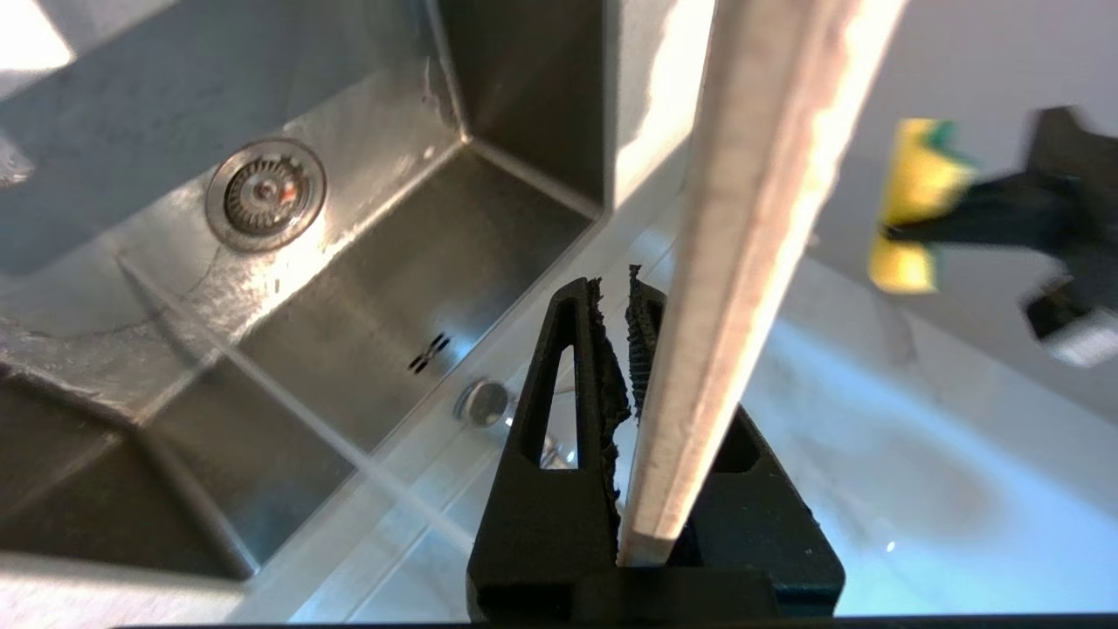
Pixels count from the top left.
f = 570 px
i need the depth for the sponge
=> 10.2 inches
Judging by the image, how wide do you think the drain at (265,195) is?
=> 4.5 inches
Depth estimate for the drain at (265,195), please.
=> 20.6 inches
